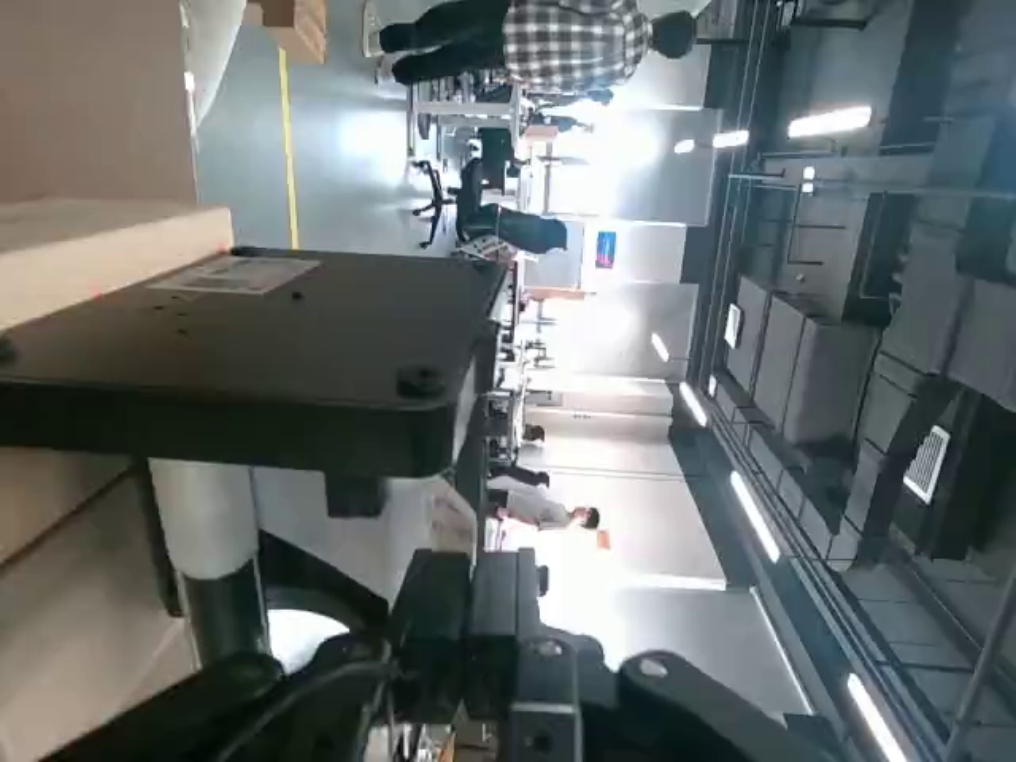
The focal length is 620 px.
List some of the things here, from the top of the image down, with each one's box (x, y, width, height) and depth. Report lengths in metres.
ceiling light: [787, 106, 86, 32]; 4.196 m
ceiling light: [713, 130, 36, 19]; 6.311 m
black office chair: [413, 160, 43, 89]; 4.465 m
blue sign: [595, 232, 21, 36]; 6.858 m
black rectangular device: [0, 248, 505, 230]; 0.183 m
ceiling light: [724, 303, 19, 45]; 6.594 m
ceiling light: [679, 381, 29, 46]; 7.016 m
white air vent: [903, 425, 46, 78]; 3.794 m
white cylinder: [151, 459, 108, 120]; 0.203 m
ceiling light: [730, 471, 51, 93]; 5.311 m
ceiling light: [848, 675, 58, 87]; 3.630 m

